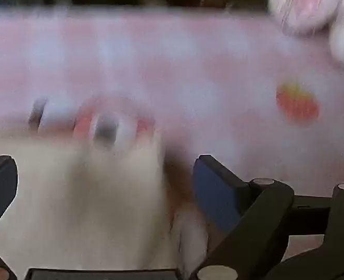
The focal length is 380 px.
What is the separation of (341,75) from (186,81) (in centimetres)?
14.1

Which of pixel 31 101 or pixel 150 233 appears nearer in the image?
pixel 150 233

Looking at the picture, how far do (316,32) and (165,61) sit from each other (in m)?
0.154

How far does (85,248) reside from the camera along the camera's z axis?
18.4cm

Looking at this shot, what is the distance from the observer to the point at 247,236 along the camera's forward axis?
2.94 inches

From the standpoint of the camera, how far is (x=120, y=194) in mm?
203

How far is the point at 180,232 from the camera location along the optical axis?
20.1 centimetres

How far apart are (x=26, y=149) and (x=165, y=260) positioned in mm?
95

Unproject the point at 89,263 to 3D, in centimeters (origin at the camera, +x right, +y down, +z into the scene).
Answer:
(-3.8, 6.1, 18.0)

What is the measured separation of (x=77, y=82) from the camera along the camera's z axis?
0.792 ft

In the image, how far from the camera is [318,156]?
0.815ft

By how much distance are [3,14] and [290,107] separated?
0.225 m

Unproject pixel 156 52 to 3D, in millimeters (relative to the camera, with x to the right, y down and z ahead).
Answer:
(-10, -62, 273)

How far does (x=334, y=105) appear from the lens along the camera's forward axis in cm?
28.1

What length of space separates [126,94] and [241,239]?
0.183 metres

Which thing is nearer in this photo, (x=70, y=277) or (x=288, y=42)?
(x=70, y=277)

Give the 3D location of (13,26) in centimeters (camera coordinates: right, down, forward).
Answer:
(-11.6, -8.2, 25.9)

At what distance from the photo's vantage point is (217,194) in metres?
0.114

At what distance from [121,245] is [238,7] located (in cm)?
23.5

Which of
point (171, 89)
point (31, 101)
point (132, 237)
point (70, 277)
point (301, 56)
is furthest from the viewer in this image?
point (301, 56)

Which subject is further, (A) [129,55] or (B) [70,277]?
(A) [129,55]

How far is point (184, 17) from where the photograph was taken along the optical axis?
0.302 meters

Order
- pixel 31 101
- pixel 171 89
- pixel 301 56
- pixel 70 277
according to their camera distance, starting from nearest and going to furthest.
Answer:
pixel 70 277
pixel 31 101
pixel 171 89
pixel 301 56
